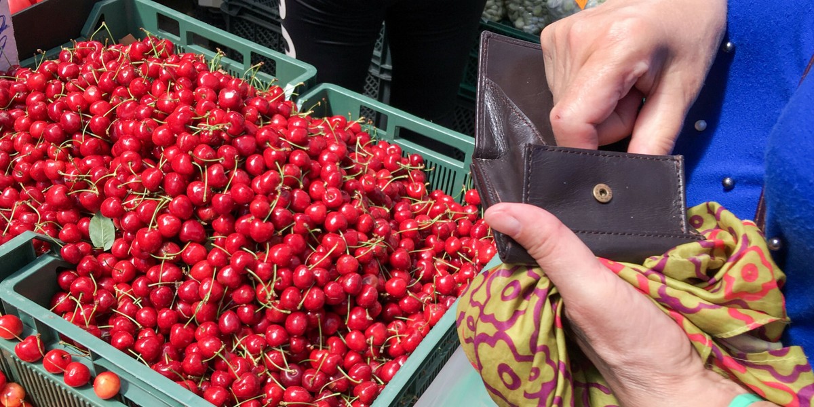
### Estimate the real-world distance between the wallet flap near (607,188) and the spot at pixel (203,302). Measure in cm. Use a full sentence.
The vector from the wallet flap near (607,188) to the spot at pixel (203,302) has a length of 27.9 cm.

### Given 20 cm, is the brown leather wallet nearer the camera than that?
No.

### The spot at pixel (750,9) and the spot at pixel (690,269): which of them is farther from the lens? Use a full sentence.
When the spot at pixel (750,9) and the spot at pixel (690,269) are compared by camera distance, the farther is the spot at pixel (750,9).

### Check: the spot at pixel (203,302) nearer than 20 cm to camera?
No.

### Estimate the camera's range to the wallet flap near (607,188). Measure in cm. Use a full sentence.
The wallet flap near (607,188) lies at roughly 37.2 cm from the camera.

